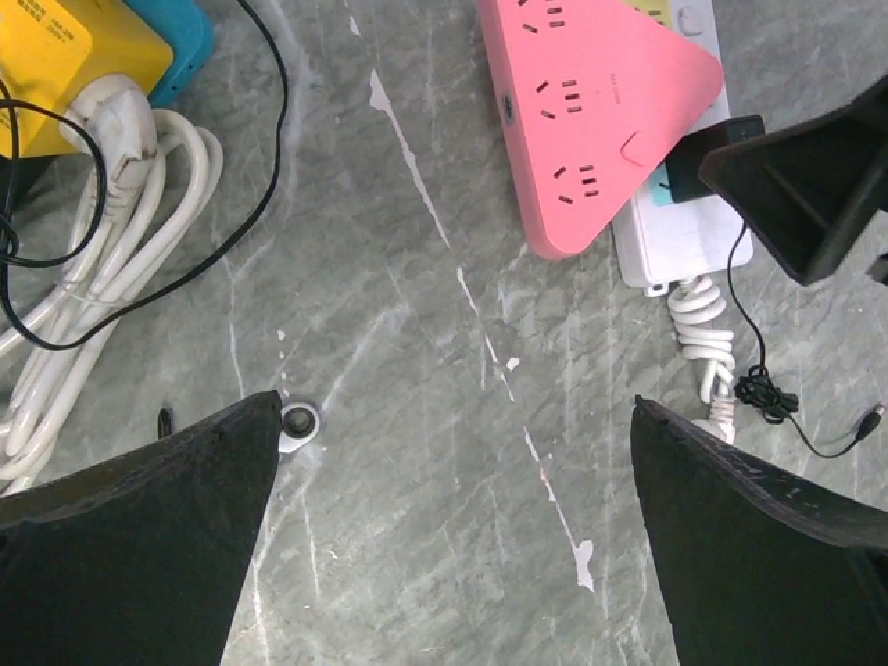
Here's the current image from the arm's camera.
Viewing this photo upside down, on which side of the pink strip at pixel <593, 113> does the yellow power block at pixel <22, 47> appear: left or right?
right
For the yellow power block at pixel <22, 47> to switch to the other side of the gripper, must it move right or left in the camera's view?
right
